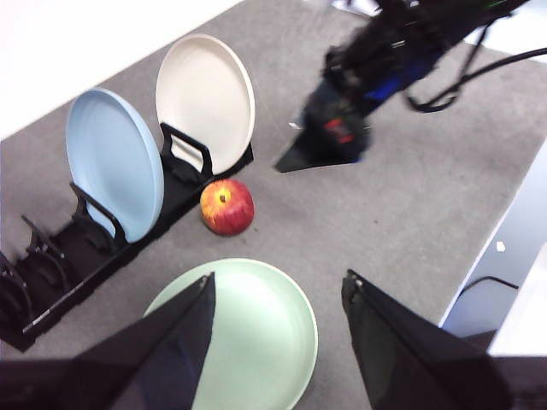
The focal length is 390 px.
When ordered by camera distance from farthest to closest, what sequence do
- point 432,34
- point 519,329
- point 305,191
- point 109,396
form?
point 305,191
point 519,329
point 432,34
point 109,396

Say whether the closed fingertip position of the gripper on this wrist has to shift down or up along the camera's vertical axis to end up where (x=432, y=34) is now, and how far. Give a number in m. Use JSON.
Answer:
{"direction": "up", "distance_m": 0.160}

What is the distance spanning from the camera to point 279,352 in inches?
16.66

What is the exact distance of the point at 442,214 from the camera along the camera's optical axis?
1.724 feet

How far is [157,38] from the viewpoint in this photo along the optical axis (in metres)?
0.905

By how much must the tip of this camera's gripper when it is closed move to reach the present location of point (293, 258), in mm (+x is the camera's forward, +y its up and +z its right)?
(372, -42, 18)

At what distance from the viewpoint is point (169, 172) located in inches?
24.11

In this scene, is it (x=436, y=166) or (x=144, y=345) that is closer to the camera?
(x=144, y=345)

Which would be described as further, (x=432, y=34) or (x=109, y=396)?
(x=432, y=34)

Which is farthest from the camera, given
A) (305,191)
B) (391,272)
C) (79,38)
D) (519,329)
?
(79,38)

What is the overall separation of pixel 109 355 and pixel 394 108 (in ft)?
2.202

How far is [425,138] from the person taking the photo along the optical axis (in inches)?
24.50

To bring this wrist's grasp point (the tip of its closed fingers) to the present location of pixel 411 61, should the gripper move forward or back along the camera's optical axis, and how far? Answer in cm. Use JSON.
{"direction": "forward", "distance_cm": 18.6}

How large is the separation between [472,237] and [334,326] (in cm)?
21.6

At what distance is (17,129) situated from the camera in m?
0.768

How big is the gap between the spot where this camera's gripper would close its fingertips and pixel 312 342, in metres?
0.306

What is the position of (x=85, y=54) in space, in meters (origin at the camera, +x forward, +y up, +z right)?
(0.803, 0.312, -0.400)

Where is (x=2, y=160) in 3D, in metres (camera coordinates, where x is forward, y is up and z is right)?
(0.697, 0.082, -0.497)

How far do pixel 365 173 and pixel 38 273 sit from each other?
470 mm

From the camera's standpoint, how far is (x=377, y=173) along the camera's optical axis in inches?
23.01

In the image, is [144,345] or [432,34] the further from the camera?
[432,34]

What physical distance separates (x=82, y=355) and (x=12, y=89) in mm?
835

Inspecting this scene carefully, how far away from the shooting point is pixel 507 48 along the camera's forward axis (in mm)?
758

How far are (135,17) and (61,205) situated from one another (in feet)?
1.523

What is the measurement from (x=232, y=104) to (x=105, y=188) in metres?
0.213

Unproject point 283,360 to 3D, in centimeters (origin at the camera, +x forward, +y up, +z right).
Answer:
(41.7, -16.6, 0.4)

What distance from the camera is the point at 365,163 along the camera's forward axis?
0.600 meters
